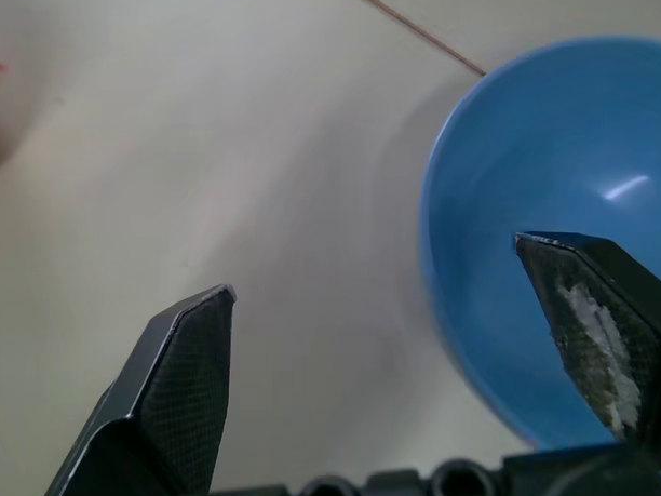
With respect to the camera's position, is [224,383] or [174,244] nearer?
[224,383]

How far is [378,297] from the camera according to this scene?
0.150 metres

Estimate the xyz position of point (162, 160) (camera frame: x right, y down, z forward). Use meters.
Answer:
(-0.060, -0.031, 0.150)

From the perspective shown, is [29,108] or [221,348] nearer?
[221,348]

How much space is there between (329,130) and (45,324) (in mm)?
118

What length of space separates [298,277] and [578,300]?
0.290 ft

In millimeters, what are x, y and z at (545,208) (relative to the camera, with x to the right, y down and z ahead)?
(82, -15, 162)

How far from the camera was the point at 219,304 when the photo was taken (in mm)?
97

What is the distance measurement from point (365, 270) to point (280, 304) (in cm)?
3.3

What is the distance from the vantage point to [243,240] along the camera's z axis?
0.148 meters

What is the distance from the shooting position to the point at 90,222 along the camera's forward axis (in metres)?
0.139

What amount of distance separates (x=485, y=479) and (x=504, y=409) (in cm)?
7.1

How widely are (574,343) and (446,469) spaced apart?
0.044m

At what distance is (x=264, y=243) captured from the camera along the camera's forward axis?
149 mm

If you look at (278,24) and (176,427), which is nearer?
(176,427)

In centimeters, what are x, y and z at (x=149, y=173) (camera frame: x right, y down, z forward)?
(-6.4, -2.6, 14.8)

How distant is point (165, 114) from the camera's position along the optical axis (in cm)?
15.4

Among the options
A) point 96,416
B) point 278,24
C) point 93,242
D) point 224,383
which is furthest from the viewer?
point 278,24

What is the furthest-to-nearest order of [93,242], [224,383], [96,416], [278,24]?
[278,24], [93,242], [224,383], [96,416]

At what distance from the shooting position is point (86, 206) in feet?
0.461

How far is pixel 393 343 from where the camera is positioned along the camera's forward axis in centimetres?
14.6

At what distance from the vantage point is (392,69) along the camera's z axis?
17.8 centimetres

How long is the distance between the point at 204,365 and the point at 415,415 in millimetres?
84
